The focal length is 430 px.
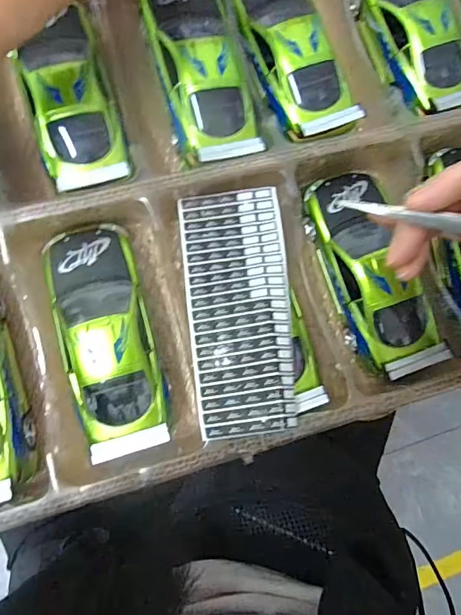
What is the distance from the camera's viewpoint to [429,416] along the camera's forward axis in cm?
102.9

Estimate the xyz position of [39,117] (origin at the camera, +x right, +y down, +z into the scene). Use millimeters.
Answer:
(-109, -108, 244)

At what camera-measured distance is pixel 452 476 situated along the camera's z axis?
3.385 feet

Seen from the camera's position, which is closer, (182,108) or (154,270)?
(182,108)

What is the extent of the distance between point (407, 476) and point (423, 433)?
0.373ft

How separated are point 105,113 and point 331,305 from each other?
184 mm

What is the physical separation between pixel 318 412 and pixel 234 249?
0.104 metres

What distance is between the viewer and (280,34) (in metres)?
0.257

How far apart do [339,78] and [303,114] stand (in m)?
0.033

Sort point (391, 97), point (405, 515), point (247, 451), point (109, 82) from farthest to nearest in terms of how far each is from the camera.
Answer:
point (405, 515), point (391, 97), point (109, 82), point (247, 451)

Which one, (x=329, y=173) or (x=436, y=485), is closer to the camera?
(x=329, y=173)

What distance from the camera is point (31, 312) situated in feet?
0.903

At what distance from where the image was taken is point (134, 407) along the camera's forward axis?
0.254 meters

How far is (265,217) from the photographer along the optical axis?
25.8 cm

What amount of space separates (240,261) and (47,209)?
4.32 inches

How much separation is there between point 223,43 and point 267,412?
21.3 centimetres

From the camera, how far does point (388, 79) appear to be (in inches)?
11.71

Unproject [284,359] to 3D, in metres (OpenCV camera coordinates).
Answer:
(0.029, 0.027, 0.232)

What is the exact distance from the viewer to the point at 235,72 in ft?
0.823

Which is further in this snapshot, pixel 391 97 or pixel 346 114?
pixel 391 97

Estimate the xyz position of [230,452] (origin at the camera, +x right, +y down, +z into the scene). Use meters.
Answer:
(0.000, 0.076, 0.235)

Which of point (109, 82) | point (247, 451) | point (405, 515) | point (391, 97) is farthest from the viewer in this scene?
point (405, 515)

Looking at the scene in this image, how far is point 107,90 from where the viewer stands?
25.9 centimetres
